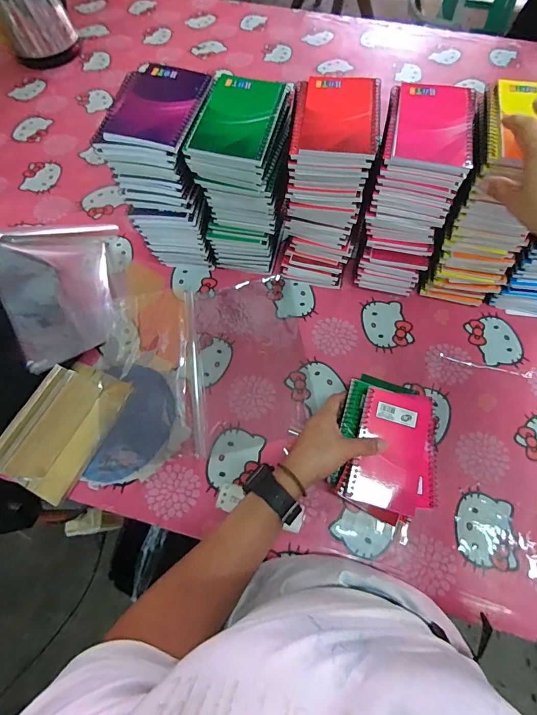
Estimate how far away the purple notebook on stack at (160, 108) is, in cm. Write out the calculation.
Opposite edges: (94, 140), (211, 76)
Actual span ≈ 15.5 cm
Span in the image = sqrt((211 - 94)^2 + (140 - 76)^2) = 133 px
Focal length ≈ 370 px
Depth = focal length * actual span / span in the image = 370 * 15.5 / 133 = 43.1 cm
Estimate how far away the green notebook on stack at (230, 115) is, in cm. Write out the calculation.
Opposite edges: (253, 79), (218, 166)
Actual span ≈ 10.6 cm
Span in the image = sqrt((253 - 218)^2 + (166 - 79)^2) = 94 px
Depth = focal length * actual span / span in the image = 370 * 10.6 / 94 = 41.7 cm
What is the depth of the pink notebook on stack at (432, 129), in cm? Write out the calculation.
Opposite edges: (434, 84), (434, 169)
Actual span ≈ 9.5 cm
Span in the image = 169 - 84 = 85 px
Depth = focal length * actual span / span in the image = 370 * 9.5 / 85 = 41.4 cm
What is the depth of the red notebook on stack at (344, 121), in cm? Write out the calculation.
Opposite edges: (301, 116), (379, 116)
Actual span ≈ 8.9 cm
Span in the image = 379 - 301 = 78 px
Depth = focal length * actual span / span in the image = 370 * 8.9 / 78 = 42.2 cm
